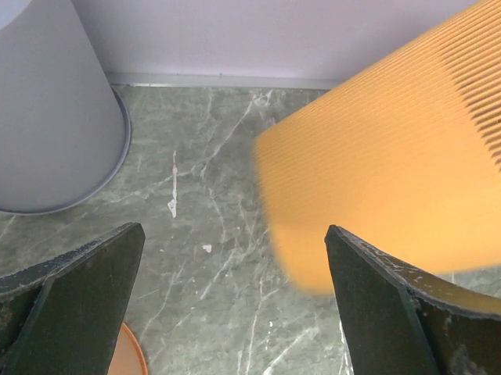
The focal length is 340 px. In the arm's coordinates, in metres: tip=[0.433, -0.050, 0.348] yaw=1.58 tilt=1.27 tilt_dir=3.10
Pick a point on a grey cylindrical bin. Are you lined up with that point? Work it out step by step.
Grey cylindrical bin: pixel (23, 123)
Spot straight below the gripper: (201, 293)
Error right in the image ≈ -0.181 m
Error up in the image ≈ 0.133 m
Image right, in the arm's axes = (cos(yaw), sin(yaw)) = (cos(1.58), sin(1.58)) = (-0.009, 1.000)
Image up, in the arm's axes = (-sin(yaw), cos(yaw)) = (-1.000, -0.009)
Move = error right * image right + error up * image up = -0.181 * (-0.009, 1.000) + 0.133 * (-1.000, -0.009) = (-0.131, -0.182) m
Target = tip + move = (0.433, -0.050) + (-0.131, -0.182) = (0.302, -0.232) m
Distance to move = sqrt((-0.131)^2 + (-0.182)^2) = 0.224 m
Lined up (within 0.02 m)? 0.224 >= 0.02, so no
